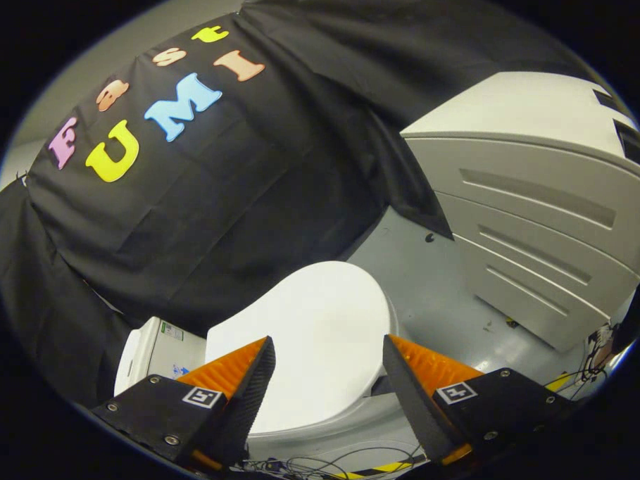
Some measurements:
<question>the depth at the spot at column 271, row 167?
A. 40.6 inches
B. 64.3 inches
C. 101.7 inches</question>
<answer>A. 40.6 inches</answer>
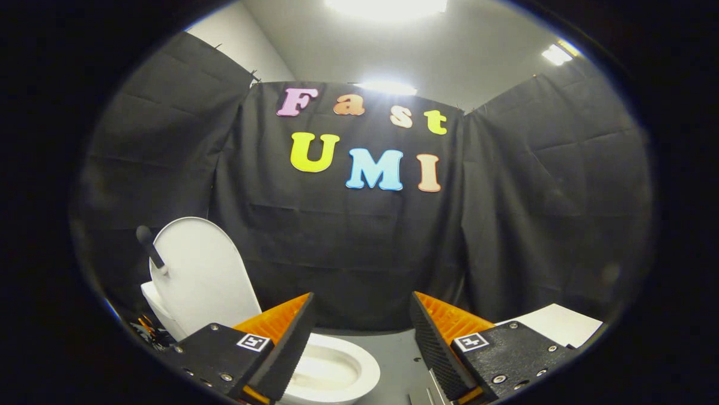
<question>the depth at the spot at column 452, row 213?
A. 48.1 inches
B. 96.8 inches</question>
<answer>A. 48.1 inches</answer>
